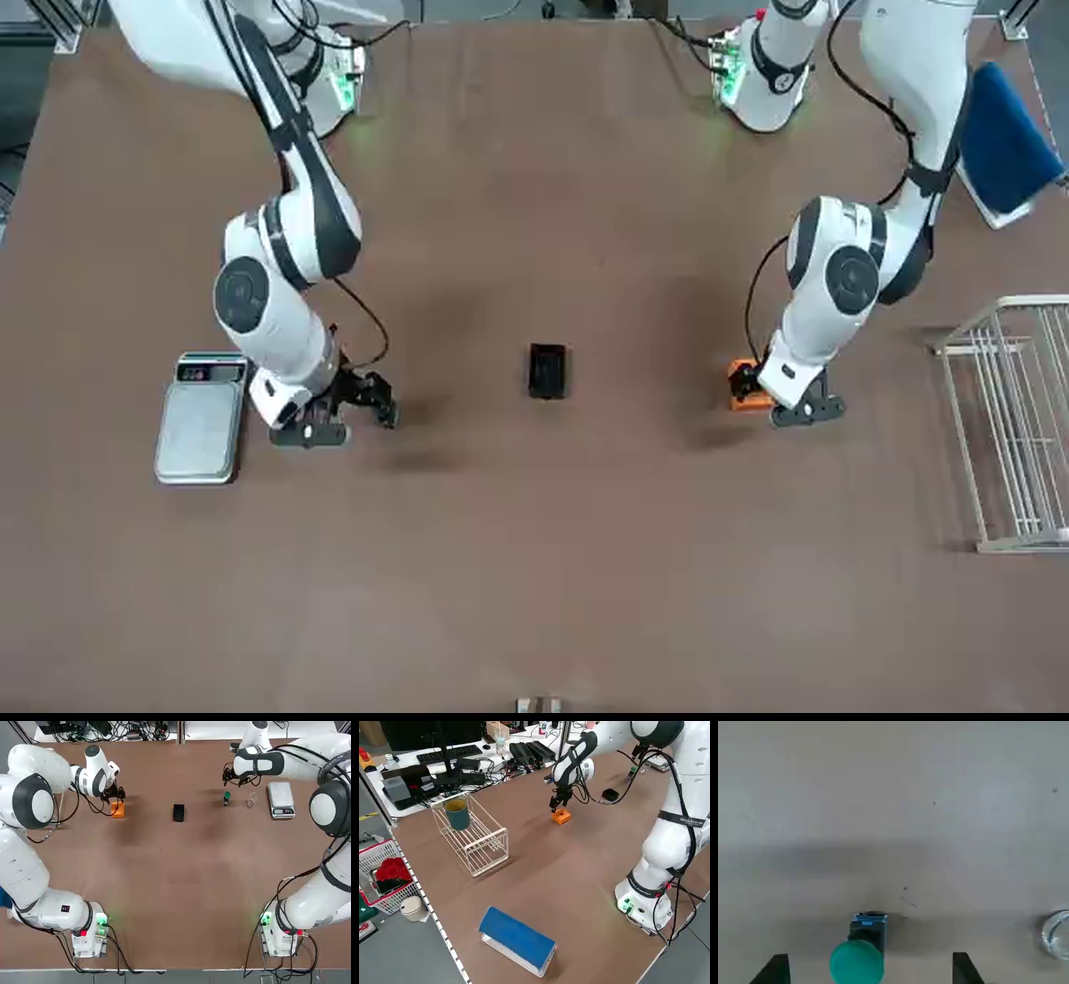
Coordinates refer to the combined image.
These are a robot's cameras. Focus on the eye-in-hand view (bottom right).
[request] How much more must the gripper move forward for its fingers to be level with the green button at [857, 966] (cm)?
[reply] 2.8 cm
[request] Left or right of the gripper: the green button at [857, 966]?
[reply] left
